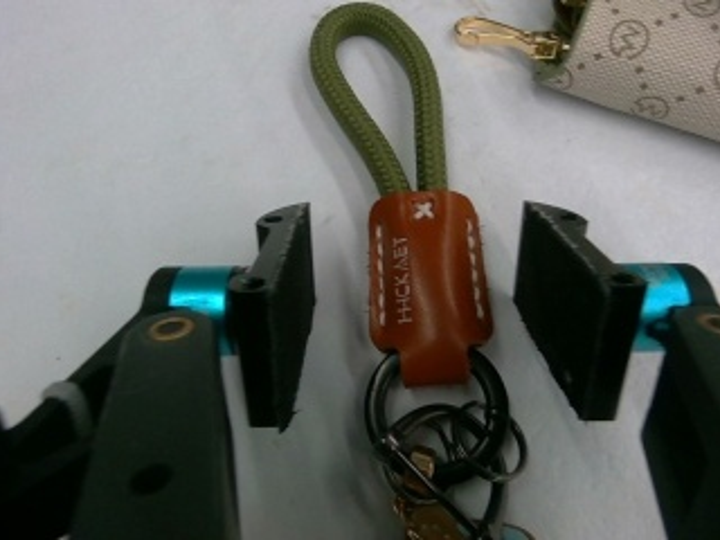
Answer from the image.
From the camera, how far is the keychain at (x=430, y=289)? 94 mm
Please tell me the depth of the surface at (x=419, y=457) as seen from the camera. 89 mm
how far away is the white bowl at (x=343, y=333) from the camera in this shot There isn't a white bowl in this view.
